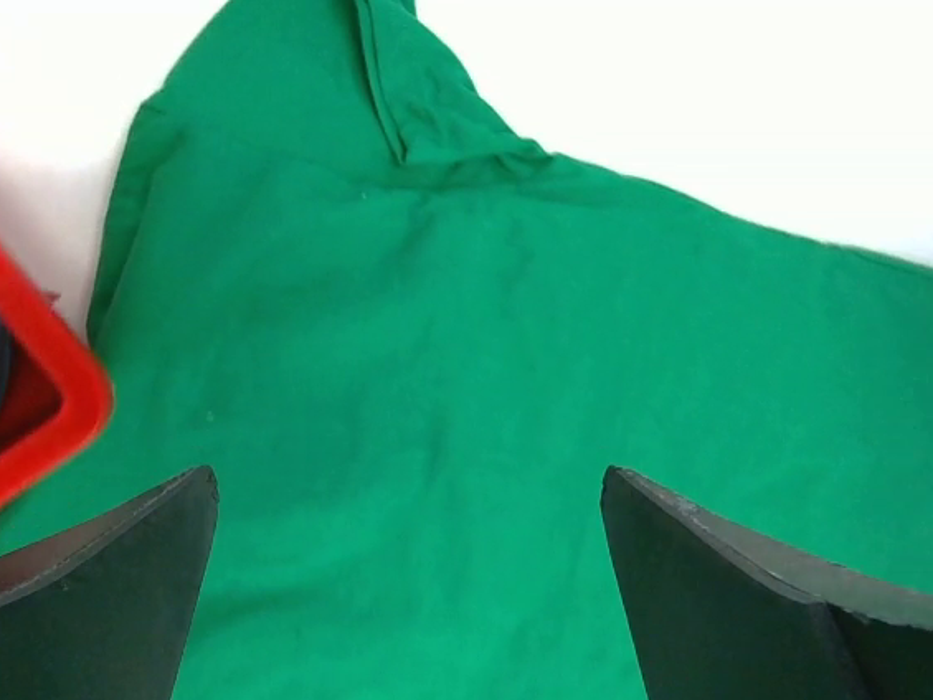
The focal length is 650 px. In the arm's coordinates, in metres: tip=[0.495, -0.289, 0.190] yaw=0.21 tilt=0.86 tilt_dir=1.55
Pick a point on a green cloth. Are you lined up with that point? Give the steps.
Green cloth: at (408, 321)
Going straight down, the gripper lands at: (324, 432)
Gap right in the picture ~ 0.040 m
Gap up in the picture ~ 0.050 m
Picture right, in the arm's axes = (cos(yaw), sin(yaw)) = (cos(0.21), sin(0.21)) = (0.978, 0.208)
Picture up, in the arm's axes = (-sin(yaw), cos(yaw)) = (-0.208, 0.978)
Move = gap right * picture right + gap up * picture up = 0.040 * (0.978, 0.208) + 0.050 * (-0.208, 0.978) = (0.029, 0.057) m
Goal = tip + move = (0.495, -0.289) + (0.029, 0.057) = (0.524, -0.232) m
Length of the move = sqrt(0.029**2 + 0.057**2) = 0.064 m
Lined up (within 0.02 m)? 0.064 >= 0.02, so no
